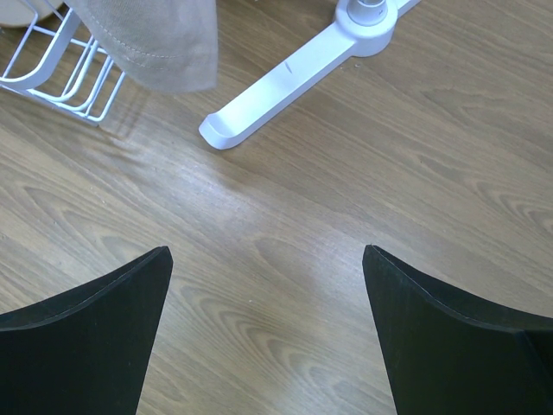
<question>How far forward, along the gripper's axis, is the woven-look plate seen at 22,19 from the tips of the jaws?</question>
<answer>Looks like 27.5 cm.</answer>
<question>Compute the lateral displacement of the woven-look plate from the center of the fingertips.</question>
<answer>24.3 cm left, approximately.</answer>
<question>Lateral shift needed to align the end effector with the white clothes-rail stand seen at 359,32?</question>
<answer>My estimate is 8.0 cm right.</answer>
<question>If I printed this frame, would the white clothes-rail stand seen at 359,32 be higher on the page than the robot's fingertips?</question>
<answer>Yes.</answer>
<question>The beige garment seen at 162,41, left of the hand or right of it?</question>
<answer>It's left for the beige garment.</answer>
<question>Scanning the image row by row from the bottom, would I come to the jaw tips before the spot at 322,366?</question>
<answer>No.</answer>
